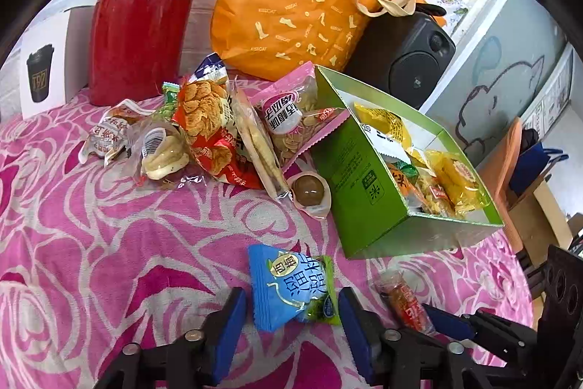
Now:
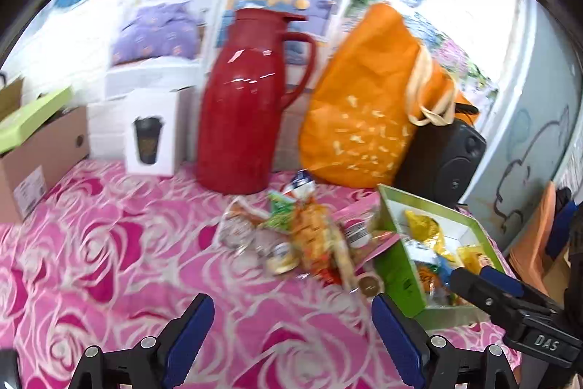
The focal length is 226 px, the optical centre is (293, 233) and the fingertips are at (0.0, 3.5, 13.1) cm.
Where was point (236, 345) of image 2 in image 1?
[93, 306]
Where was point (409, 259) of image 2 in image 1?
[370, 144]
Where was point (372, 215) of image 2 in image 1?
[305, 87]
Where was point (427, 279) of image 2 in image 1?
[397, 179]
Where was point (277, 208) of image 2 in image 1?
[170, 99]
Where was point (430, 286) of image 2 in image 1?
[403, 189]
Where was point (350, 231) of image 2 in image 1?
[272, 112]
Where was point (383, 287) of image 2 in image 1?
[329, 192]
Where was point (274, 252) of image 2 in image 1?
[145, 145]
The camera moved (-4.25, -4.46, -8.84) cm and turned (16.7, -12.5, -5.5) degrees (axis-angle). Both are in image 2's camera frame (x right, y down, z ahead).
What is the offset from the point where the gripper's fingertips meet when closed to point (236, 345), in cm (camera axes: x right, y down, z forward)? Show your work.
Match in image 1: (93, 306)
Lens distortion: too large to triangulate
Depth by eye ~ 17.7 cm
Right of the camera ~ -5.0 cm
Down from the camera ~ 9.9 cm
Offset = (right, down, depth) - fingertips = (-5.0, 9.9, 17.7) - (0.0, 3.5, 13.1) = (-5.0, 6.4, 4.6) cm
Would the fingertips close on that exact spot? no
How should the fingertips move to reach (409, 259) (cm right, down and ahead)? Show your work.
Match in image 1: (370, 144)
Lens distortion: too large to triangulate
Depth by eye ~ 22.7 cm
Right of the camera ~ 12.9 cm
Down from the camera ~ 2.9 cm
Offset = (right, down, depth) - fingertips = (12.9, 2.9, 22.7) - (0.0, 3.5, 13.1) = (12.9, -0.6, 9.6) cm
Would the fingertips close on that exact spot? no
